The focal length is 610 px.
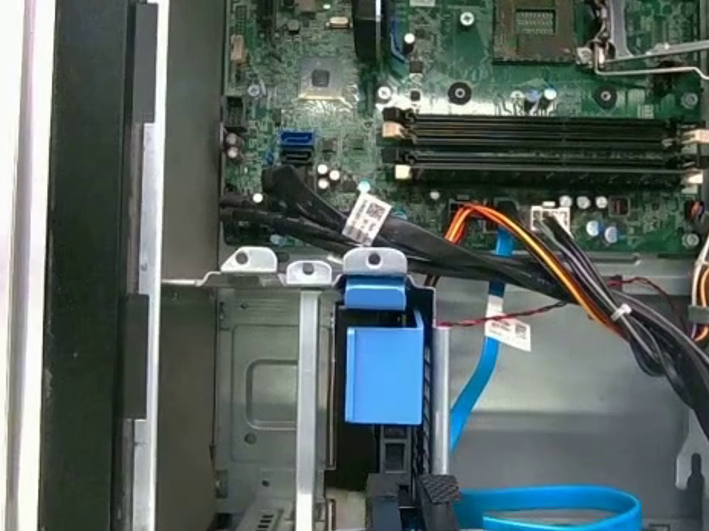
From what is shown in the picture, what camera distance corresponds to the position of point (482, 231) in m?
0.284

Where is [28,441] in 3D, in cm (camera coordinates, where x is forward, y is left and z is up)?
(32.6, 17.5, -9.5)

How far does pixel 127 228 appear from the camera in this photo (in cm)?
15.4

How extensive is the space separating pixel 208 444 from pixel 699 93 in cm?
30.4

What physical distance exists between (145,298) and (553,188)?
214 mm

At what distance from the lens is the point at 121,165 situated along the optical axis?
152mm

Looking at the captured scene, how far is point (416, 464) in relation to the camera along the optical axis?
172 mm

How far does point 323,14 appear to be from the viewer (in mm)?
312

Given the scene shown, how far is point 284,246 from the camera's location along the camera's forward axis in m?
0.310

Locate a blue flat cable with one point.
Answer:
(556, 514)

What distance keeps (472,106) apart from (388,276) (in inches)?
6.85

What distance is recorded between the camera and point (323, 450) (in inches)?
6.67

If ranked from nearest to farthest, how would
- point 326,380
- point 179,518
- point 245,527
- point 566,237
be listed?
1. point 326,380
2. point 179,518
3. point 566,237
4. point 245,527

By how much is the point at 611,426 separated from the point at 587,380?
1.08 inches

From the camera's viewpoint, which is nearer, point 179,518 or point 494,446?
point 179,518

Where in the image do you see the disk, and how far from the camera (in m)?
[384, 368], 0.164 m

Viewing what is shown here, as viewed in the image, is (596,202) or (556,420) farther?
(556,420)

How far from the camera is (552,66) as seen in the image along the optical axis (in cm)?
30.9

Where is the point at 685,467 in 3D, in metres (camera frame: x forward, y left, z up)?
(0.257, -0.144, -0.088)
